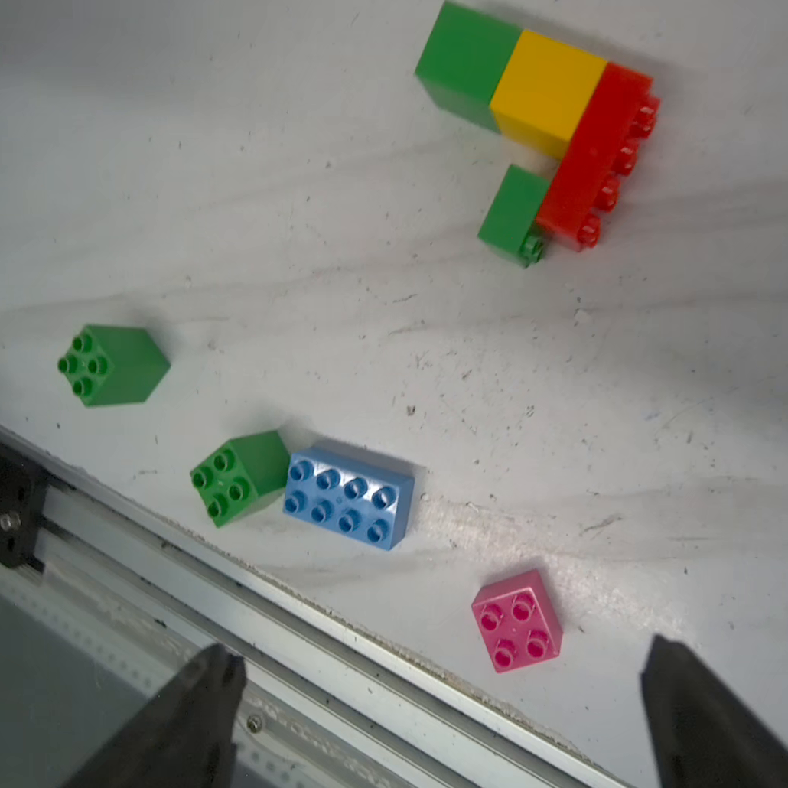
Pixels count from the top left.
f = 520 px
Where the yellow cube near column 548, row 84 currently is, that's where the long blue brick near column 353, row 499 should go; what's the move in the camera's left/right, up/down and forward/back directions? -> Right: 87 mm / up: 168 mm / back: 40 mm
Quick one: in the image, is the green cube near column 471, row 43 down or up from the long blue brick near column 353, row 499? -> Up
